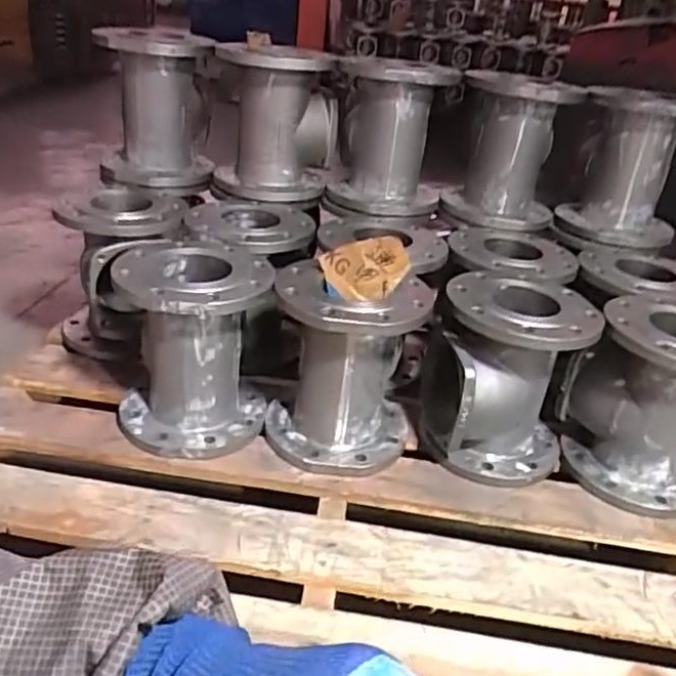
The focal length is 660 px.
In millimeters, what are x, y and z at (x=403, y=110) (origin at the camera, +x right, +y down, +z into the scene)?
(108, -379, 1102)

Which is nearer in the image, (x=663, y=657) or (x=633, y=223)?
(x=663, y=657)

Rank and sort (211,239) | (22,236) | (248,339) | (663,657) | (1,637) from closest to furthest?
(1,637), (663,657), (211,239), (248,339), (22,236)

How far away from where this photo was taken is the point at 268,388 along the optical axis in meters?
1.092

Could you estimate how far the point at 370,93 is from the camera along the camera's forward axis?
110.0 centimetres

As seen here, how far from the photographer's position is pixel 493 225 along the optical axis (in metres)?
1.156

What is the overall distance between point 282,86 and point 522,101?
39.6 centimetres

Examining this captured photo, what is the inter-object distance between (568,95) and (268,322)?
0.615 metres

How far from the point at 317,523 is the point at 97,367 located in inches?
19.38

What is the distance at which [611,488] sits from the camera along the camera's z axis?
0.941m

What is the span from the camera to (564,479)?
0.992 metres

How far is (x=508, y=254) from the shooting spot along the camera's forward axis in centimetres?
108.2

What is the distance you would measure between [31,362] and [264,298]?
47.2cm

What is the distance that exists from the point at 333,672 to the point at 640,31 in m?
2.211

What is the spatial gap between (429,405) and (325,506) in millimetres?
254

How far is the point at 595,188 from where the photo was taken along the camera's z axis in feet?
4.052

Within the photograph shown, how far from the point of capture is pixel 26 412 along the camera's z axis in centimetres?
97.3

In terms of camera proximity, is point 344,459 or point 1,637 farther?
point 344,459

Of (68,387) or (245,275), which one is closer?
(245,275)

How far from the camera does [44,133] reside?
8.303 ft

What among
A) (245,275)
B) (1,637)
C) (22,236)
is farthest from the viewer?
(22,236)

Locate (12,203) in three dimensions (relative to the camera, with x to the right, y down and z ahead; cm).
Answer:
(-100.9, -41.8, 204.6)

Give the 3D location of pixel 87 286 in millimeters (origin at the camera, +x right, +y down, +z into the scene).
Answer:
(-402, -83, 1058)
